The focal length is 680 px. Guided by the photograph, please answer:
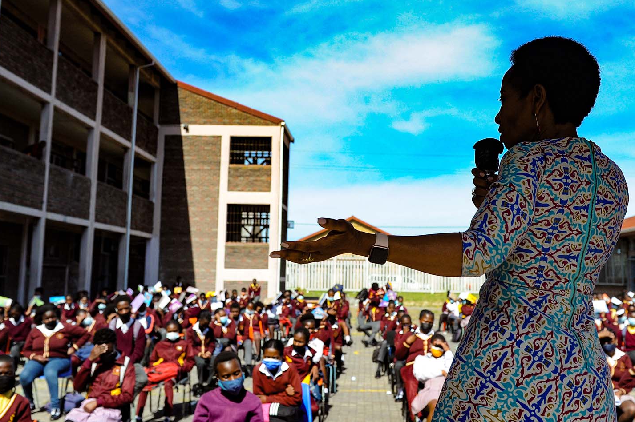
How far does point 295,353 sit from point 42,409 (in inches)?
190

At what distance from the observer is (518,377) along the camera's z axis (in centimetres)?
152

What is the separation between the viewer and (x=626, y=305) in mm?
17769

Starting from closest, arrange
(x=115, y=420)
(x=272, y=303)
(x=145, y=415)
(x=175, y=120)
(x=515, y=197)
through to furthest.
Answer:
(x=515, y=197)
(x=115, y=420)
(x=145, y=415)
(x=272, y=303)
(x=175, y=120)

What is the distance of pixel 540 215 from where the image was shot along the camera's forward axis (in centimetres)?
153

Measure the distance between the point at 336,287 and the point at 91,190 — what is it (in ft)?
31.6

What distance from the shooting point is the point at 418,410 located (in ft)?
28.8

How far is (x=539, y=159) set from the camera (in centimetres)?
154

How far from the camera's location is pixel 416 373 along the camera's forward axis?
9700mm

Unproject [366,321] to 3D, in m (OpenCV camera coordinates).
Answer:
(1.73, 3.90, 24.30)

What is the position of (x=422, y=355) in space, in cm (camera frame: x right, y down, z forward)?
(154, 211, 999)

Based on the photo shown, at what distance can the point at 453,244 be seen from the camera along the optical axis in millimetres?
1420

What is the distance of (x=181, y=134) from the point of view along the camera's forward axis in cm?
3234

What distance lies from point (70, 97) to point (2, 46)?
14.0ft

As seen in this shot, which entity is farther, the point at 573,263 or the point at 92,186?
the point at 92,186

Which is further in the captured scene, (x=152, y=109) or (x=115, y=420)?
(x=152, y=109)

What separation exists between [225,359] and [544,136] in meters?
5.53

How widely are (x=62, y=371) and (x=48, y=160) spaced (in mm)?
10457

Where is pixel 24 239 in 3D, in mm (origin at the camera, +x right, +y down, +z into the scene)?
(-9612, 919, 22919)

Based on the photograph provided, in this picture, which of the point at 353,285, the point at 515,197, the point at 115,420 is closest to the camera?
the point at 515,197

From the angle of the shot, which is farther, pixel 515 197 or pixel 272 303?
pixel 272 303

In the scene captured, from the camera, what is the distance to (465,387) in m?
1.57

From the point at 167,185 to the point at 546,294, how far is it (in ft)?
104
